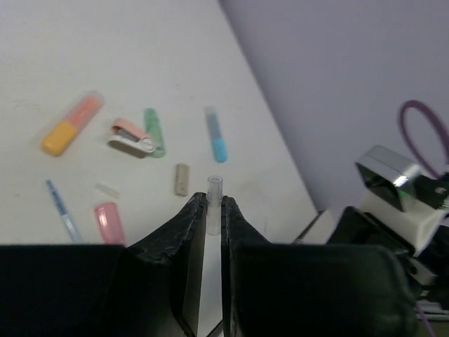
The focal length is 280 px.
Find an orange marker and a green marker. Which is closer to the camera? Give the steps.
Orange marker: pixel (67, 129), depth ≈ 34.2 cm
Green marker: pixel (153, 129), depth ≈ 44.3 cm
Depths: 34.2 < 44.3
Answer: orange marker
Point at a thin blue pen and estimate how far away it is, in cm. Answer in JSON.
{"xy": [74, 233], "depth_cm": 32.4}
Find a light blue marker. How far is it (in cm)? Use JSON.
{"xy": [219, 145], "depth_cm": 53.6}
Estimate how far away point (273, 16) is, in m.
0.710
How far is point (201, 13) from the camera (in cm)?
67.3
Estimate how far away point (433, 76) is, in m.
0.551
